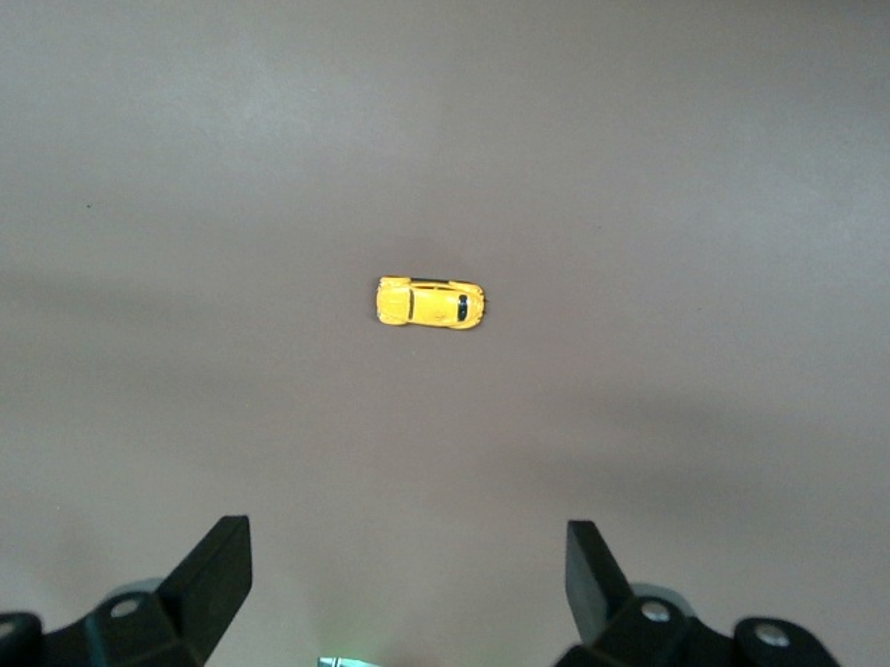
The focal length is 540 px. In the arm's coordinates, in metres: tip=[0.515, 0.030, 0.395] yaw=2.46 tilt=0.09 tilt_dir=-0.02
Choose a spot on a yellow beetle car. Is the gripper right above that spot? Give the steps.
Yellow beetle car: pixel (452, 305)
Spot straight below the gripper: (460, 329)
Offset right in the image ~ -0.006 m
Offset up in the image ~ 0.028 m
Image right, in the arm's axes = (cos(yaw), sin(yaw)) = (cos(2.46), sin(2.46)) = (-0.777, 0.630)
Image up, in the arm's axes = (-sin(yaw), cos(yaw)) = (-0.630, -0.777)
Move = offset right * image right + offset up * image up = -0.006 * (-0.777, 0.630) + 0.028 * (-0.630, -0.777) = (-0.013, -0.026) m
Goal = tip + move = (0.515, 0.030) + (-0.013, -0.026) = (0.502, 0.004) m
Length of the move = sqrt((-0.013)**2 + (-0.026)**2) = 0.029 m
Lined up (within 0.02 m)? 0.029 >= 0.02, so no
